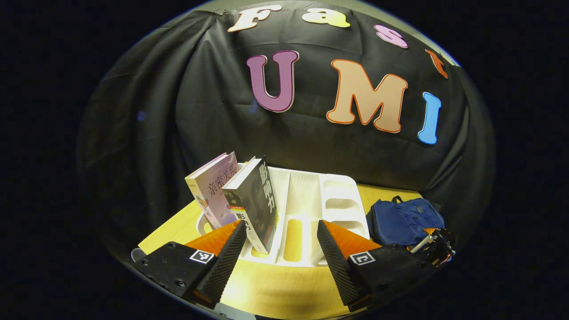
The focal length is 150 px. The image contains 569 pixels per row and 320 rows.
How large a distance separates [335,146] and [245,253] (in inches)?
21.88

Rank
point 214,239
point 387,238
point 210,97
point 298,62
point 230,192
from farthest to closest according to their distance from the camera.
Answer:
point 210,97, point 298,62, point 387,238, point 230,192, point 214,239

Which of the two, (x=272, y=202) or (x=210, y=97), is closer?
(x=272, y=202)

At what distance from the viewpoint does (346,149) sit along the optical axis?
1.884 feet

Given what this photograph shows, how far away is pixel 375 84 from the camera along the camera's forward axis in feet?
1.235

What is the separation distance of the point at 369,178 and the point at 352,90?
0.470 meters

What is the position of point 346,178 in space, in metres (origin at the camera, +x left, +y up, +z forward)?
(-0.167, -0.043, 0.362)

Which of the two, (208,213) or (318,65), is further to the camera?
(318,65)

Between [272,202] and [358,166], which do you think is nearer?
[272,202]

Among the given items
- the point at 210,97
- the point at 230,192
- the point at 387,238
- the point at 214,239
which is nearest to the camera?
the point at 214,239

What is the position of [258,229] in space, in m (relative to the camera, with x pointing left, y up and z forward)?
(0.057, -0.155, 0.268)

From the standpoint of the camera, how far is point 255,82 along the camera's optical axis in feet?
1.634

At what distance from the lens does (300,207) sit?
0.451m

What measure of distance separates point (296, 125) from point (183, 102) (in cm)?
63.4

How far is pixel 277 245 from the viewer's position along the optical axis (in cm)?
34.1

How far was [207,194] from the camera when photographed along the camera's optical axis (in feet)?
0.807

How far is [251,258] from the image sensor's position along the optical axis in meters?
0.286

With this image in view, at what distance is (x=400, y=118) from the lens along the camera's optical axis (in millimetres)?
419

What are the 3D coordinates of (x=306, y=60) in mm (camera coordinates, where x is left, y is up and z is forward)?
(-80, 444, 395)

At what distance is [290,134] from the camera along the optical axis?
596mm

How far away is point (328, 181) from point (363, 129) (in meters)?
0.333

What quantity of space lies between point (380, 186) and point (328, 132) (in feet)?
1.446

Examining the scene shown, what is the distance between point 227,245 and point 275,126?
1.851ft
